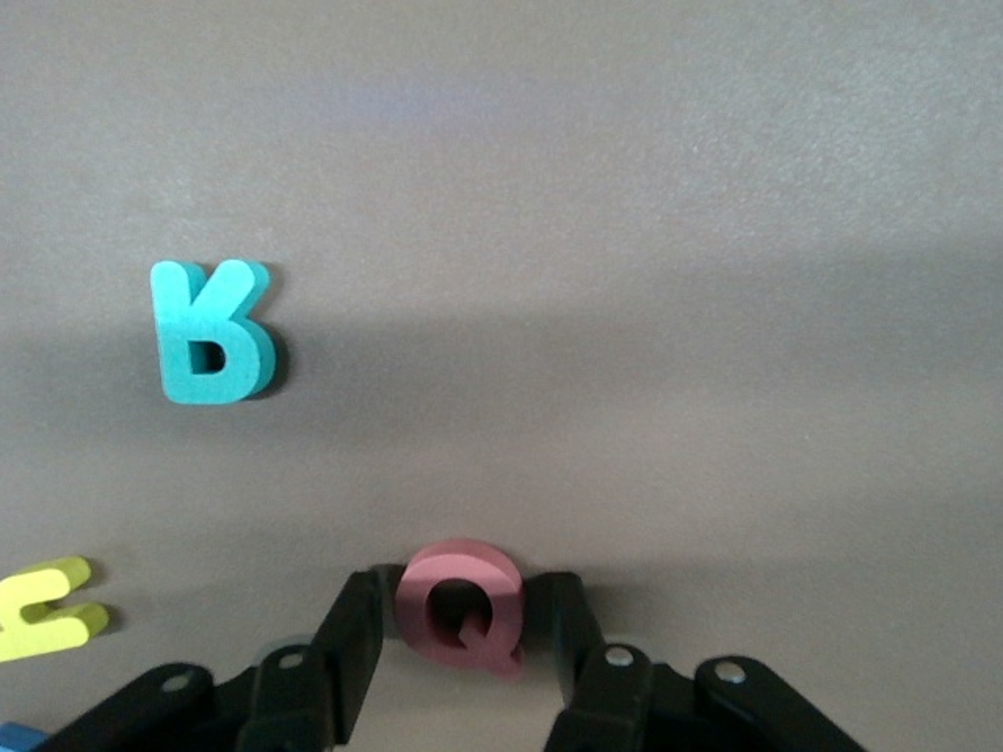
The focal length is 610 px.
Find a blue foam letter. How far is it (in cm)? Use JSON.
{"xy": [199, 314], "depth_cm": 13.9}
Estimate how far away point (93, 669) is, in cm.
17.0
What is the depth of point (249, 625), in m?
0.162
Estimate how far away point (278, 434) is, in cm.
15.1
